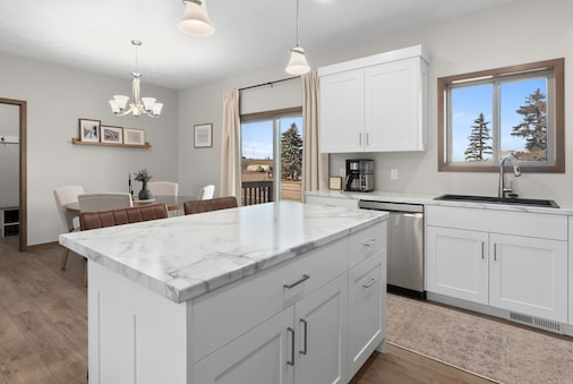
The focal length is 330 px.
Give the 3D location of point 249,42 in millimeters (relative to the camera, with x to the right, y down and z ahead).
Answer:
(-433, -1758, 3828)

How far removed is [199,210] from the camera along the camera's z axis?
239 centimetres

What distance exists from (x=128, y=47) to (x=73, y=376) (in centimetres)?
353

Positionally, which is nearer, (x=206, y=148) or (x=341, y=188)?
(x=341, y=188)

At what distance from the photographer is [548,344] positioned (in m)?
2.28

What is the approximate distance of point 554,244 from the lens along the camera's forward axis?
7.70 ft

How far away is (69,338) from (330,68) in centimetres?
332

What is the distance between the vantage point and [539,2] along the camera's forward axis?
2759 millimetres

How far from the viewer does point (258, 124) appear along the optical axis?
5.05 metres

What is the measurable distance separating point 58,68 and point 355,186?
14.7 ft

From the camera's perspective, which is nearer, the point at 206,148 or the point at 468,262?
the point at 468,262

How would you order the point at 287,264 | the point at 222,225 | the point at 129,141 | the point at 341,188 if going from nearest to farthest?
the point at 287,264 < the point at 222,225 < the point at 341,188 < the point at 129,141

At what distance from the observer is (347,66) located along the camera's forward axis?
347cm

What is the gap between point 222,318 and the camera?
988 mm

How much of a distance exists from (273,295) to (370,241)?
2.83 ft

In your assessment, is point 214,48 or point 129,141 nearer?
point 214,48

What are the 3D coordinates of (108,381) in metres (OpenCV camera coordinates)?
(-0.64, 0.67, 1.22)

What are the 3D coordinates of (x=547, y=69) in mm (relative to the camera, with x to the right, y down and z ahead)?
(2235, -1052, 2835)

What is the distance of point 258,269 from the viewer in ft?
3.57

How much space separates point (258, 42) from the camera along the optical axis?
3.83m

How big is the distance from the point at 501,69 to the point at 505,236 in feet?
4.97

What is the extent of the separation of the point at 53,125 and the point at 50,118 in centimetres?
10

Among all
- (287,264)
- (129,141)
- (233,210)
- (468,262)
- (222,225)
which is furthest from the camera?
(129,141)
